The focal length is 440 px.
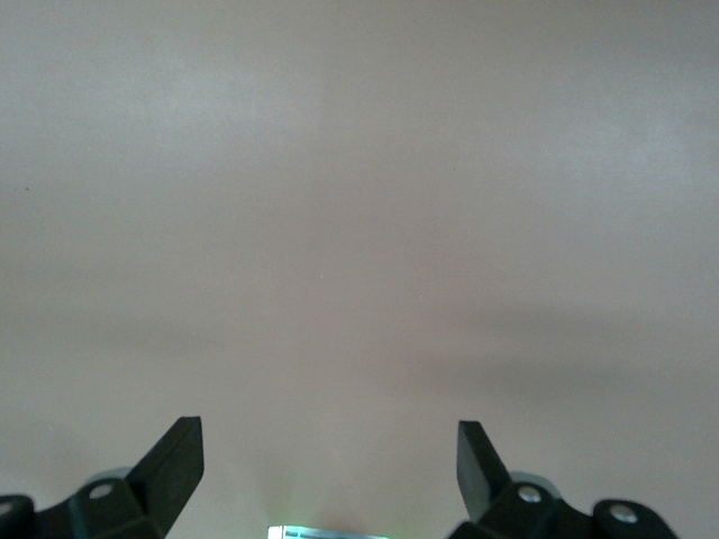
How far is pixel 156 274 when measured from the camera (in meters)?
0.586

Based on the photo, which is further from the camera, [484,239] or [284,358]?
[284,358]

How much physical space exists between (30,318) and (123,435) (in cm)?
21.1

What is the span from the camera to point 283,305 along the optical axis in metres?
0.589

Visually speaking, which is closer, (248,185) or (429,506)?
(248,185)

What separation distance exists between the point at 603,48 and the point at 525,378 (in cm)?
42.8

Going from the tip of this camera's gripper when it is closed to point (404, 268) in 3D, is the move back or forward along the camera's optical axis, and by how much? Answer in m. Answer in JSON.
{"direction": "forward", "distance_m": 0.410}

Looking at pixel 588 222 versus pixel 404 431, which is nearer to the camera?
pixel 588 222

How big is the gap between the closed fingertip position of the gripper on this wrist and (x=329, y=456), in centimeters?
51.6

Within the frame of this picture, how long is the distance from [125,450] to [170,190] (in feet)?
1.298

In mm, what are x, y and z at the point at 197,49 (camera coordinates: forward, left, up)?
(528, 202, 271)

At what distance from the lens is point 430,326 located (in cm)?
58.9

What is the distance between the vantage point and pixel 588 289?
0.571 meters

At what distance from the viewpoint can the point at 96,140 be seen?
1.816 ft

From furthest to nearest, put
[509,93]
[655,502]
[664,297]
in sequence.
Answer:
[655,502]
[664,297]
[509,93]

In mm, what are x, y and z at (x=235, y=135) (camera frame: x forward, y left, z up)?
(547, 160, 172)

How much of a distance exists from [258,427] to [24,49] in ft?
1.889

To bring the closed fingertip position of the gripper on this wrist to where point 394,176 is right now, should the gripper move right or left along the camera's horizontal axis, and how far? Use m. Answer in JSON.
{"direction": "right", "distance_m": 0.052}

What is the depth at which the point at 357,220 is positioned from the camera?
56.4cm

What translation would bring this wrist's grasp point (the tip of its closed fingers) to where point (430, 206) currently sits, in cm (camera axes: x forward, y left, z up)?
(39.3, -9.8, 14.3)

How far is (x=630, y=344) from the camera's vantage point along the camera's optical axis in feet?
1.917

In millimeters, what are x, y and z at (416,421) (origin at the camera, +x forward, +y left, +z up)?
(617, -77, -214)

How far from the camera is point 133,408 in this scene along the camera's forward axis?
62.7 centimetres

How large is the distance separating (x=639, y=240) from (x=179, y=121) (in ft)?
1.997

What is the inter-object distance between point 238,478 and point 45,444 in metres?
0.293

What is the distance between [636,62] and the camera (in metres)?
0.515

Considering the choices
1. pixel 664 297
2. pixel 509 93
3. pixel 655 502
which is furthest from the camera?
pixel 655 502
